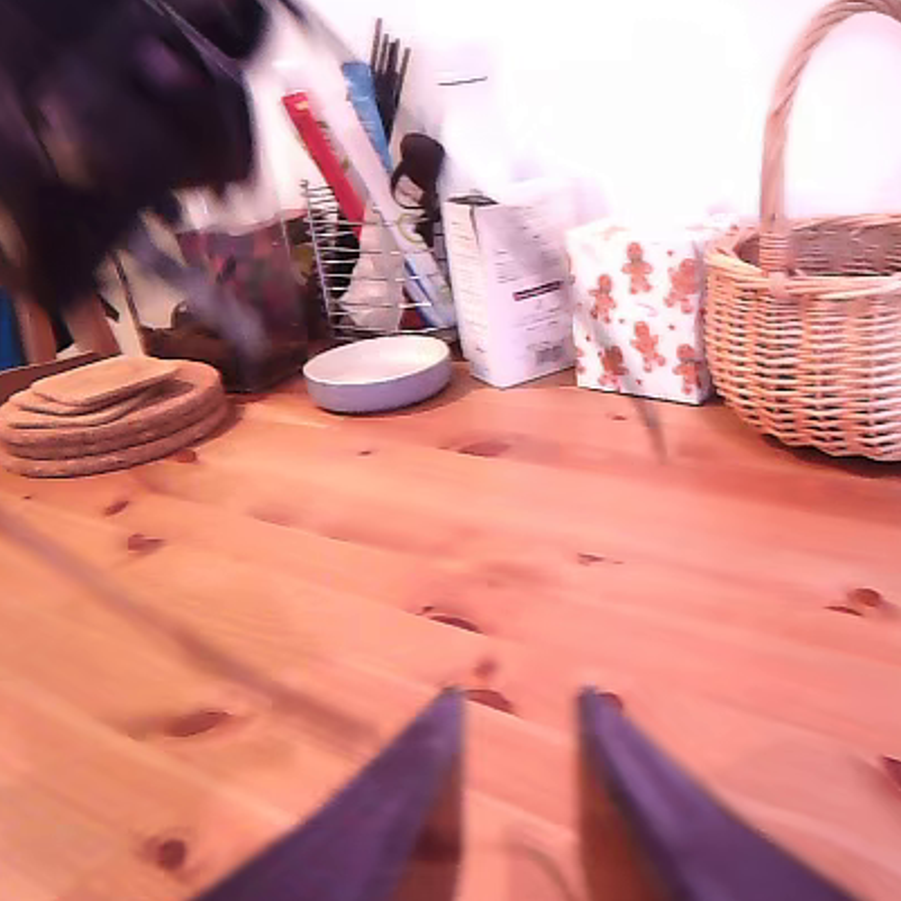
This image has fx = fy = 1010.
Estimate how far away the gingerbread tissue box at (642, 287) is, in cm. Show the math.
Actual size ~ 12.7 cm
Endpoints: (627, 391), (652, 227)
Apparent size = sqrt((652 - 627)**2 + (391 - 227)**2) = 166 px
Distance = focal length * actual size / apparent size = 1010 * 12.7 / 166 = 77.3 cm
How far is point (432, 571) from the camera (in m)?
0.580
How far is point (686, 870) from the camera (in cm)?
8.6
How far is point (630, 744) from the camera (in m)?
0.112
